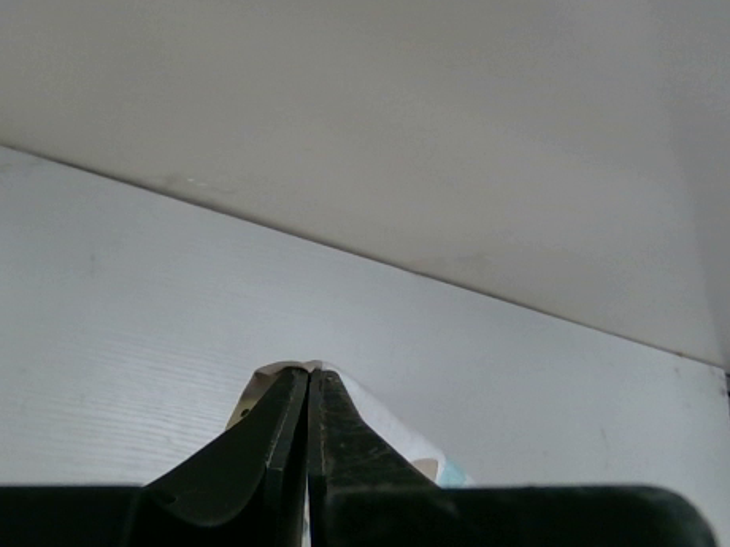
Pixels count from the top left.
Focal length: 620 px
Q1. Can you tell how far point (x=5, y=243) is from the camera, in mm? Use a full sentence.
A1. Point (x=5, y=243) has a depth from the camera of 396 mm.

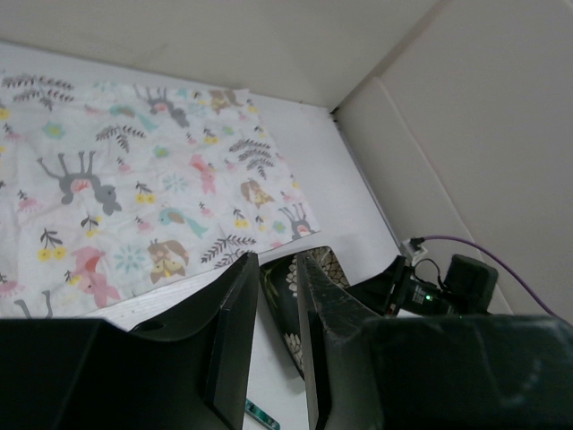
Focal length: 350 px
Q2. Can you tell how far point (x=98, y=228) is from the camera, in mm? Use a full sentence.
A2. Point (x=98, y=228) has a depth from the camera of 442 mm.

